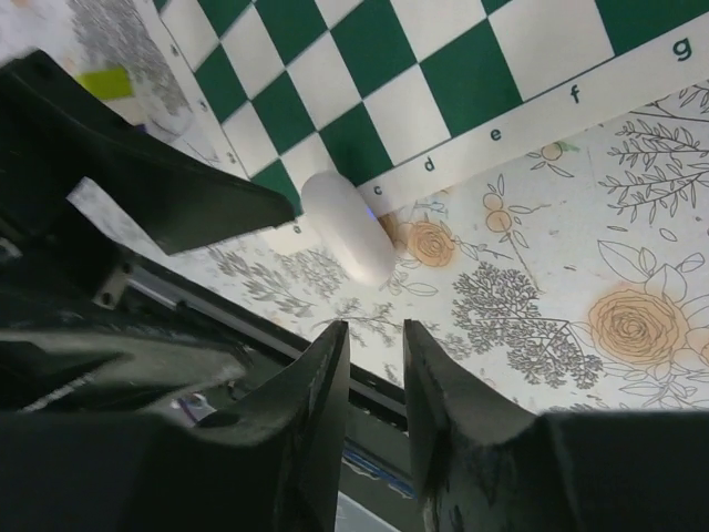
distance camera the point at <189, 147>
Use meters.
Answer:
0.348 m
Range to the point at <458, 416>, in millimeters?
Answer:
74 mm
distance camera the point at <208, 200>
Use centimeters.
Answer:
21.2 cm
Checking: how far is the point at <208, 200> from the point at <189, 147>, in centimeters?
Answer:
15.7 cm
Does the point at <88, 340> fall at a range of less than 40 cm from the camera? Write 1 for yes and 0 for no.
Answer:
1
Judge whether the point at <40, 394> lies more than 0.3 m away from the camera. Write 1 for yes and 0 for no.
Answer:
0
